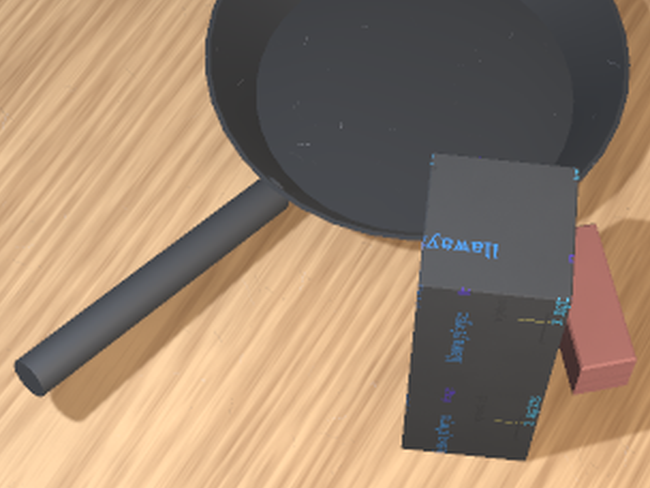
- Which is further off, the box located at (488,302) or the pan located at (381,78)?
- the pan
- How distant is the pan located at (381,78) from the surface at (492,127)? Roughly is fine.
- 3 inches
- What's the z-distance of the surface at (370,486) from the camera? Roughly is fine.
- 35 inches
- What's the camera depth reading for the surface at (388,11)? Roughly is fine.
- 40 inches
- The surface at (41,362) and the surface at (383,144): which one is nearer to the camera?
- the surface at (41,362)
- Give the depth of the surface at (214,337) relative to the camera. Roughly is fine.
- 36 inches
